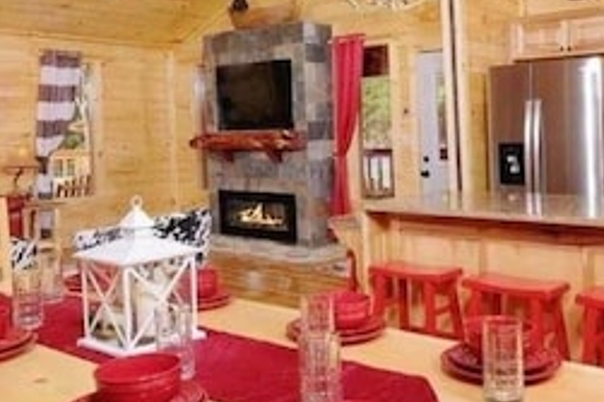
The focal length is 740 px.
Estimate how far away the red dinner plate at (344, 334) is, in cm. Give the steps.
Opposite edges: (284, 331), (384, 331)
Physical size ≈ 25.5 cm
Apparent size = 384 - 284 = 100 px
Distance from the camera = focal length × physical size / apparent size = 740 × 25.5 / 100 = 188.7 cm
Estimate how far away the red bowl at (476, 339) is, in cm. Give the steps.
Opposite edges: (462, 342), (533, 338)
Physical size ≈ 16.2 cm
Apparent size = √((533 - 462)² + (342 - 338)²) = 71 px
Distance from the camera = focal length × physical size / apparent size = 740 × 16.2 / 71 = 168.8 cm
